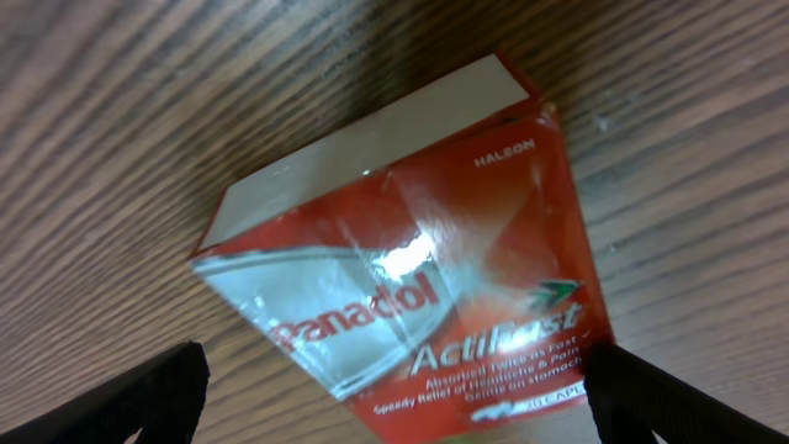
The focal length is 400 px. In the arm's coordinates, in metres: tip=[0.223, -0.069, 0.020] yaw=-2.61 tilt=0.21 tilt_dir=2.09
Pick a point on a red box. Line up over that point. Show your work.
Red box: pixel (407, 284)
Where the gripper would land: (390, 367)
Gap right in the image ≈ 0.004 m
Gap up in the image ≈ 0.028 m
Image right, in the arm's axes = (cos(yaw), sin(yaw)) = (cos(-2.61), sin(-2.61)) = (-0.862, -0.507)
Image up, in the arm's axes = (-sin(yaw), cos(yaw)) = (0.507, -0.862)
Move = gap right * image right + gap up * image up = 0.004 * (-0.862, -0.507) + 0.028 * (0.507, -0.862) = (0.011, -0.026) m
New position = tip + move = (0.223, -0.069) + (0.011, -0.026) = (0.234, -0.095) m
Distance to move = sqrt(0.011^2 + (-0.026)^2) = 0.028 m
Lined up before the move (within 0.02 m)? 0.028 >= 0.02, so no
